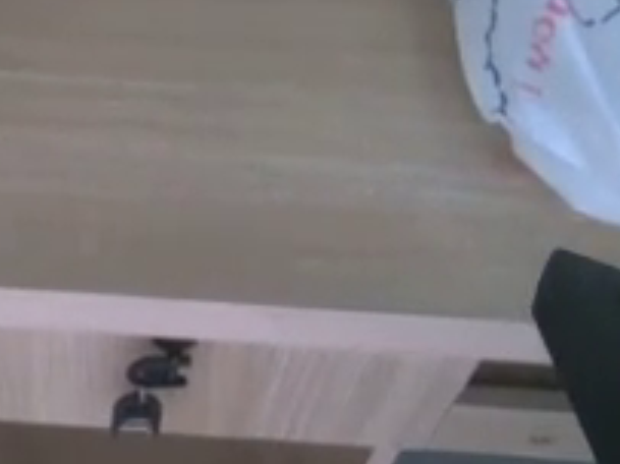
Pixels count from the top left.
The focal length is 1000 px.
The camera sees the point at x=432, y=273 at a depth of 18 inches.
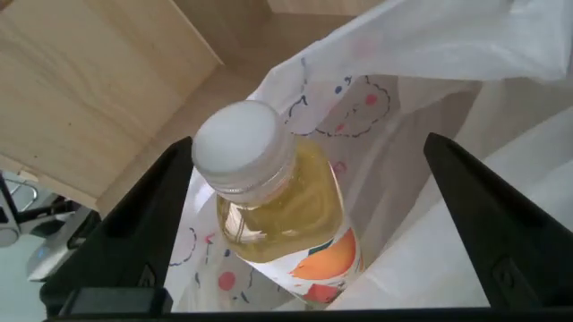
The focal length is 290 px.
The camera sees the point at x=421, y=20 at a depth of 6 inches.
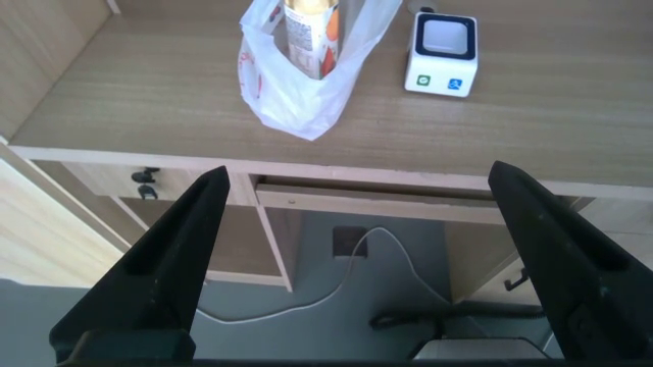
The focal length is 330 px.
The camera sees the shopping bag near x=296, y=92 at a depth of 14 inches.
